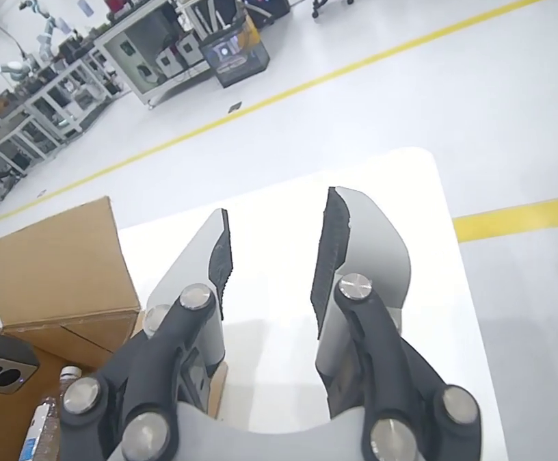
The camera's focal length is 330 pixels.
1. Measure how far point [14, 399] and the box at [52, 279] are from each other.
0.23 metres
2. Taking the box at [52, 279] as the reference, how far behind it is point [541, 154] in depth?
0.71 metres
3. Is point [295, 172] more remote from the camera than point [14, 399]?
Yep
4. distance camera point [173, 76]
3.35 metres
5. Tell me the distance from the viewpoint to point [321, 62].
2.37 metres
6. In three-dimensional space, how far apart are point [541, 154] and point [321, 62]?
1.73 metres
